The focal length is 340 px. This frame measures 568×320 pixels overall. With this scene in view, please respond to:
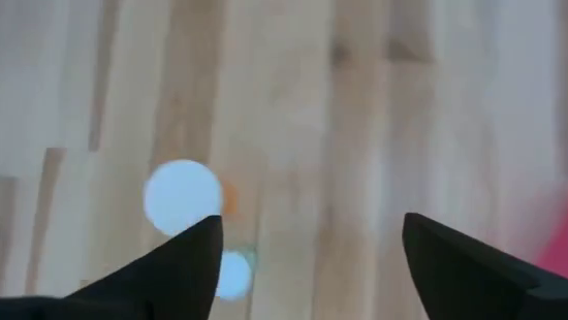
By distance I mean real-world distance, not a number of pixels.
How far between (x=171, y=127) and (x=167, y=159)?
0.026m

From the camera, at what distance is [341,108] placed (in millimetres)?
268

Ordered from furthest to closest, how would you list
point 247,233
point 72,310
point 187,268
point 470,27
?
point 470,27
point 247,233
point 187,268
point 72,310

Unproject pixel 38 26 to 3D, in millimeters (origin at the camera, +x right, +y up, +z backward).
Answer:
(-210, 114, -277)

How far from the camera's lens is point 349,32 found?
0.914 feet

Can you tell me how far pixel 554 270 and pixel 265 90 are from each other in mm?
253

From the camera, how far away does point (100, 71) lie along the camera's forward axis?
27.2 centimetres

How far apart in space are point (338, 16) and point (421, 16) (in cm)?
6.9

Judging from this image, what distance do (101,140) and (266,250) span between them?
15.8cm

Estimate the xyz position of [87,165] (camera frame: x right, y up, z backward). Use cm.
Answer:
(-15.7, -0.5, -25.8)

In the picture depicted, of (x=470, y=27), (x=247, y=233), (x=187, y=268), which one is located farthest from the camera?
(x=470, y=27)

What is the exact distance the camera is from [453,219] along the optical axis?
0.834ft

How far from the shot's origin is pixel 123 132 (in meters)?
0.263

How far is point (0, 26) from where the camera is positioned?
277 millimetres

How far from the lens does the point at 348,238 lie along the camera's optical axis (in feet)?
0.823

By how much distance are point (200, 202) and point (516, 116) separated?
0.820 ft

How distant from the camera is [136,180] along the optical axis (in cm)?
25.7

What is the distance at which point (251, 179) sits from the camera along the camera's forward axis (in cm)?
25.8

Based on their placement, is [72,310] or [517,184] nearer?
[72,310]

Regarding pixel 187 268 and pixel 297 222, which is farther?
pixel 297 222

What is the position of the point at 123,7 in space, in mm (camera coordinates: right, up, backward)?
(-137, 129, -281)

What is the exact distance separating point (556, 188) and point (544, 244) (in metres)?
0.043
